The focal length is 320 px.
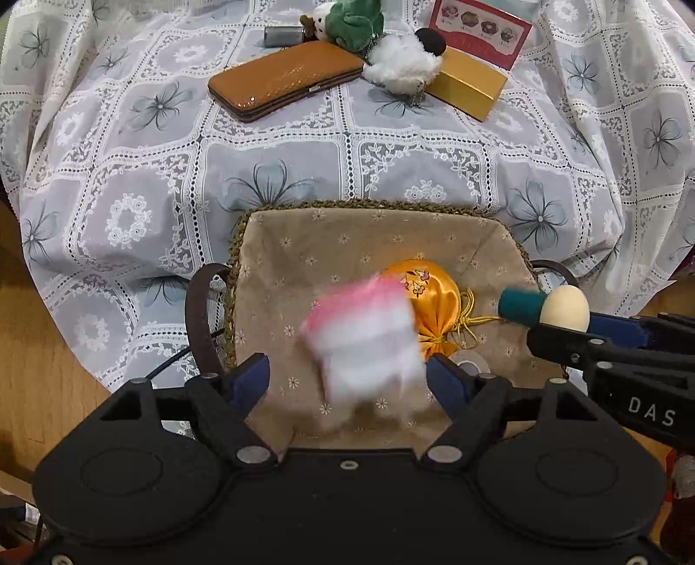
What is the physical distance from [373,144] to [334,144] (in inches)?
1.26

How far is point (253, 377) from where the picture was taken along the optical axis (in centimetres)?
12.0

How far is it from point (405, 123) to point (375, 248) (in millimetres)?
117

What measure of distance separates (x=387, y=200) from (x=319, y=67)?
162mm

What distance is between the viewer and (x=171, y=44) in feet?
0.964

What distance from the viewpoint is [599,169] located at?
0.292 meters

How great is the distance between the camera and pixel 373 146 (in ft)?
0.801

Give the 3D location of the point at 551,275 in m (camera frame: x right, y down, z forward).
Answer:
(0.233, -0.009, 0.324)

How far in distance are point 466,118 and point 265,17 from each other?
33.6 centimetres

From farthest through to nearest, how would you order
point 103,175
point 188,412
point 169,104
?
point 169,104 > point 103,175 > point 188,412

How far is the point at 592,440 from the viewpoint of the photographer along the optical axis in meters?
0.052

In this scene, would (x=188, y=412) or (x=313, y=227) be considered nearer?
(x=188, y=412)

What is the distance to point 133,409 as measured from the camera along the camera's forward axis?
0.076 meters

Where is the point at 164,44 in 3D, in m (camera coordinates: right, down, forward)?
(-0.252, -0.322, 0.291)

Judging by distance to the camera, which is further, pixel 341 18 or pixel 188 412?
pixel 341 18

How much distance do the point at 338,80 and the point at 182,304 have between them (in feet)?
0.869

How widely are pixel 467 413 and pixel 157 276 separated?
0.296m

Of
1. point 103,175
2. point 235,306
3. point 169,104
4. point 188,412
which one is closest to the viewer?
point 188,412

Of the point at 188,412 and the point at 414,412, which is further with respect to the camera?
the point at 414,412

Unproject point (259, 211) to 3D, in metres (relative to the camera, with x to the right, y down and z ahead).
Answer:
(-0.065, -0.052, 0.221)

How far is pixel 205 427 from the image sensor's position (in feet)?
0.226

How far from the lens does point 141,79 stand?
25.8 centimetres

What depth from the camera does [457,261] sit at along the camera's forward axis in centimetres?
29.5
